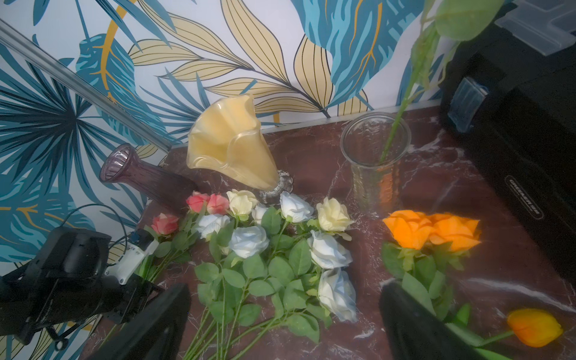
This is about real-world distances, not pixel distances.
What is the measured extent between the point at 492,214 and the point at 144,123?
0.974 m

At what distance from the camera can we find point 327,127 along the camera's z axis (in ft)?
1.764

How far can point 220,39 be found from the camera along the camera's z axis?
437 millimetres

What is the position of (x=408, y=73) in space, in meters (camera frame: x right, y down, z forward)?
(0.271, -0.207, 0.434)

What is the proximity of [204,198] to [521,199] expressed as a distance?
2.013 feet

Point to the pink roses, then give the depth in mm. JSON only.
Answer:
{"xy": [206, 203], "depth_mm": 541}

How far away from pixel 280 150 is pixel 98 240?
415mm

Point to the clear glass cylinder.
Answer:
(374, 156)

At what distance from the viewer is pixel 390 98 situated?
19.33 inches

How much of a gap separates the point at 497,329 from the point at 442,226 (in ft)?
0.444

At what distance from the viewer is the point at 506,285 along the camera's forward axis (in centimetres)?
28.8

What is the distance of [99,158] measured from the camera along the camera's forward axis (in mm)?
651

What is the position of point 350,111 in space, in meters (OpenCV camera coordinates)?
(0.181, -0.164, 0.542)

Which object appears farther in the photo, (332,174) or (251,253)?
(332,174)

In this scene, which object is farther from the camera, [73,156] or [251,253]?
[73,156]

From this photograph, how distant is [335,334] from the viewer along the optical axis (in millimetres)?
341

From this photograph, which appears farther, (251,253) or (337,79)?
(337,79)

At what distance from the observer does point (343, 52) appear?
420 mm

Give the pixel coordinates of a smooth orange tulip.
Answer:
[534,327]

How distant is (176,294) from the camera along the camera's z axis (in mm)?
87
